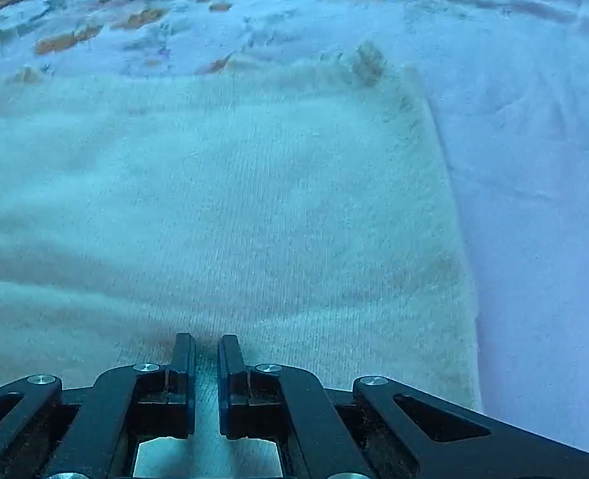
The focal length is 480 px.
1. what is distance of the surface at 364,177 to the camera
The depth is 22 cm.
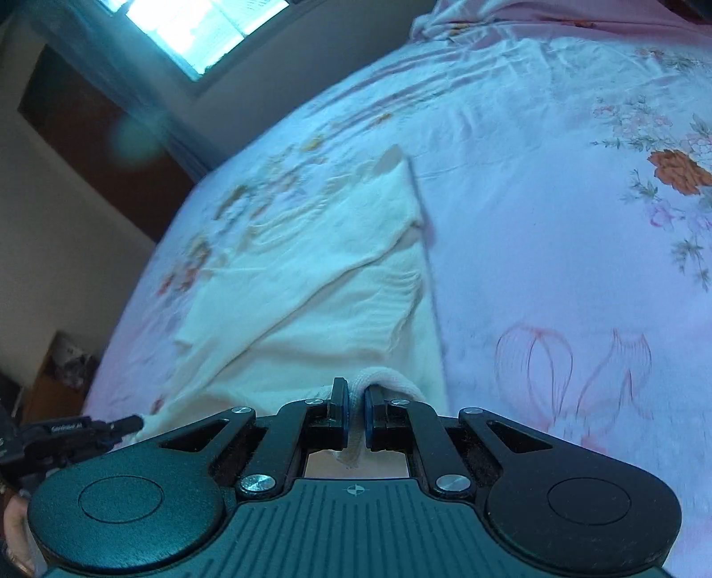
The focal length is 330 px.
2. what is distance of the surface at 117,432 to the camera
The depth is 25 cm.
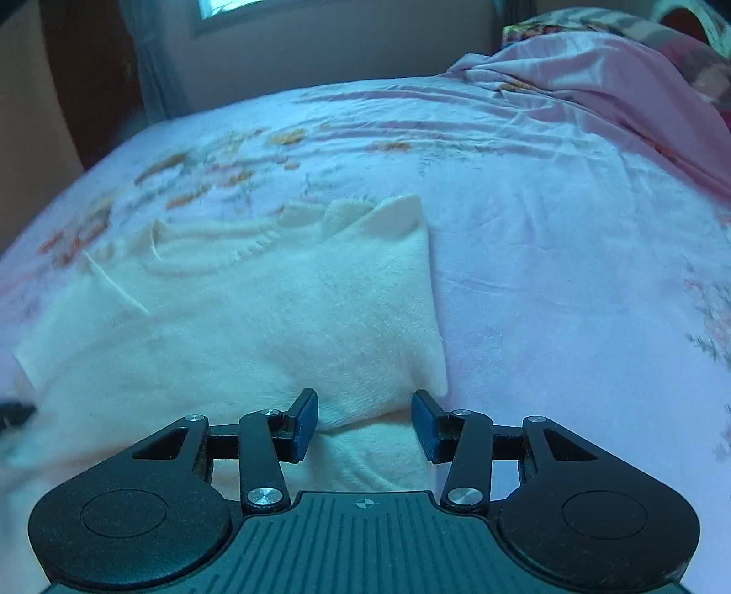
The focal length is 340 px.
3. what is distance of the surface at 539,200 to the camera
The depth is 28 cm.
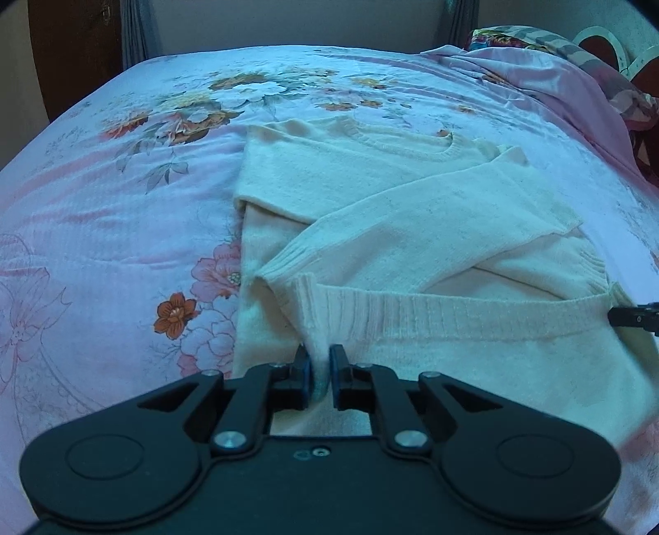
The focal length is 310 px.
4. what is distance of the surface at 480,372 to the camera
The depth is 16 cm.
